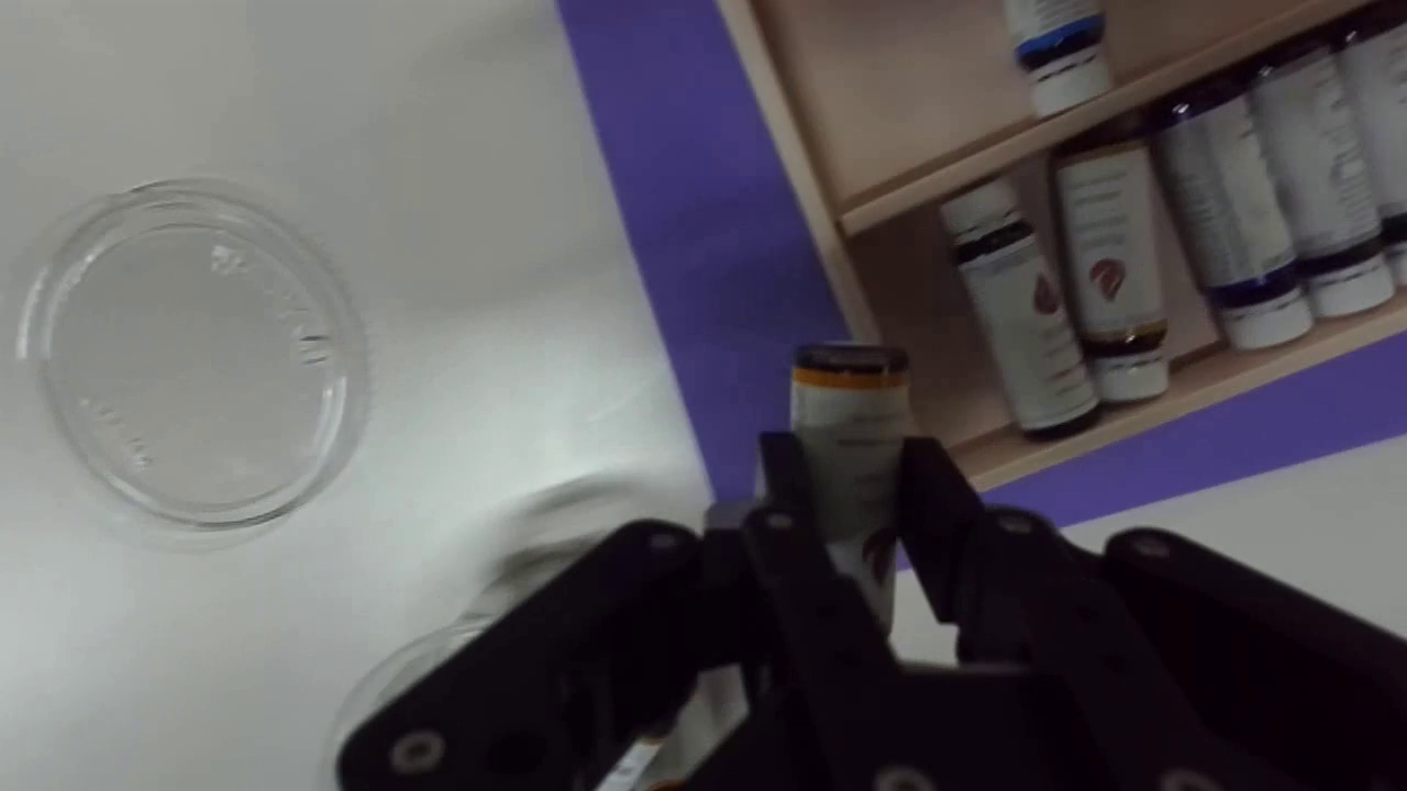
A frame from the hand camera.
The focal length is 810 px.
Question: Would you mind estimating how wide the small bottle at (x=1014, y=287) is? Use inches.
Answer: Around 0.9 inches across.

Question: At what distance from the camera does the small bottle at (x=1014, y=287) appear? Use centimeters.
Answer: About 23.8 centimeters from the camera.

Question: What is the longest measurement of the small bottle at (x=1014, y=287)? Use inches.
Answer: Estimated 3.1 inches.

